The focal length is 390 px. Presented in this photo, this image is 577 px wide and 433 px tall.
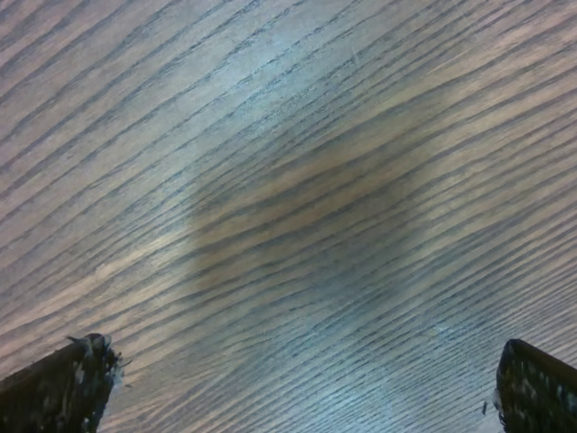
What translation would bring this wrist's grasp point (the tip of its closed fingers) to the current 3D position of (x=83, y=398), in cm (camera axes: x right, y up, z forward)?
(-4.8, -0.3, -1.2)

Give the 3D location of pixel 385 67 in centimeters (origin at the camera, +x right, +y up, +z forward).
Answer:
(4.1, 6.3, 16.3)

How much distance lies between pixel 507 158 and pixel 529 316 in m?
0.078

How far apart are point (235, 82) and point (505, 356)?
14.1cm

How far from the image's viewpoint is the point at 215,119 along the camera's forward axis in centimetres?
17.1

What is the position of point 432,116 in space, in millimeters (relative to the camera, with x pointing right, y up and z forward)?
(62, 44, 165)

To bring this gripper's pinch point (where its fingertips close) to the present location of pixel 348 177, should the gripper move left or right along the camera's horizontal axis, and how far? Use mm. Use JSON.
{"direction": "right", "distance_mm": 21}

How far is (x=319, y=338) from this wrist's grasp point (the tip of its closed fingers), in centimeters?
9.8

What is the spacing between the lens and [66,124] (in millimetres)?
175

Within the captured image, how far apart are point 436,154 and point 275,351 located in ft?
0.393

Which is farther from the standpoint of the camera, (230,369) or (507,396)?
(230,369)

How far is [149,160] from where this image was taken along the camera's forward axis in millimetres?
176

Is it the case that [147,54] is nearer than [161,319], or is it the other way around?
[147,54]

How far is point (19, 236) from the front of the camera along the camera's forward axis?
0.613ft

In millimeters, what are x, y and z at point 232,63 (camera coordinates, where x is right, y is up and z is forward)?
(-23, 65, 166)

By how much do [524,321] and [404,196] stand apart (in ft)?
0.284

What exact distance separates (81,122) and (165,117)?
0.122 ft

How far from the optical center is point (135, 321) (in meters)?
0.192

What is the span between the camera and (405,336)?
18.6cm

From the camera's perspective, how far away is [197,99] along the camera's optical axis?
17.0 centimetres

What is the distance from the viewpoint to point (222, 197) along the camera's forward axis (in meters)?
0.178

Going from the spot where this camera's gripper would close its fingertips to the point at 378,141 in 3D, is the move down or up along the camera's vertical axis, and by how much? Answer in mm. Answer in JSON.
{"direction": "up", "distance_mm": 67}

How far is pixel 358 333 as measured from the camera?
0.187m

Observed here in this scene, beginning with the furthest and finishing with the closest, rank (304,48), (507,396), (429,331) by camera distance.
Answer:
(429,331), (304,48), (507,396)

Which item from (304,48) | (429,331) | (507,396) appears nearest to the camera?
(507,396)

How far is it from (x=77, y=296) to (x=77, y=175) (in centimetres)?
5.8
